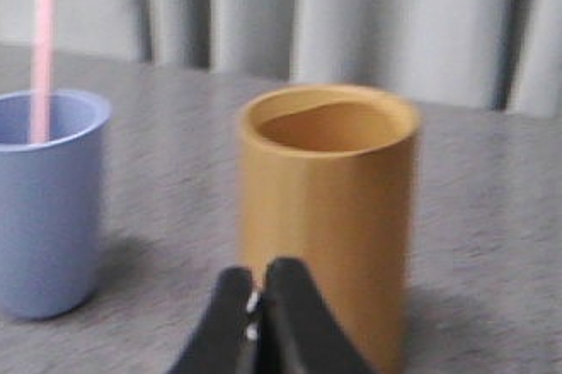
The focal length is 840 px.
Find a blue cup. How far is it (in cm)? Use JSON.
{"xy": [29, 194], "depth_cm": 40.4}
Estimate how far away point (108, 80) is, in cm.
78.9
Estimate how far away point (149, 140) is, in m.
0.664
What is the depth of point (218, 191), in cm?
57.9
